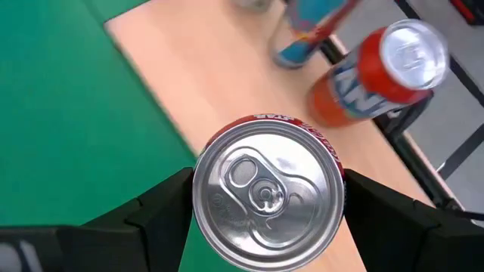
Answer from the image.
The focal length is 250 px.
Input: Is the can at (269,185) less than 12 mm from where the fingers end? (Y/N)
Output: N
